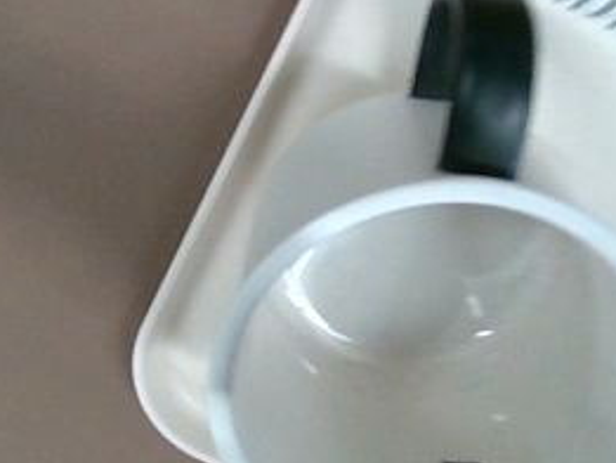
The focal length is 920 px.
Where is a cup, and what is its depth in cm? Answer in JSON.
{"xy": [433, 312], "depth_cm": 26.4}
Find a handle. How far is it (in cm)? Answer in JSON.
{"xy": [475, 64], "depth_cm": 16.8}
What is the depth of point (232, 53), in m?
0.248
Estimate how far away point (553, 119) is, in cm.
24.4
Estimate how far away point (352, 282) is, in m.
0.262
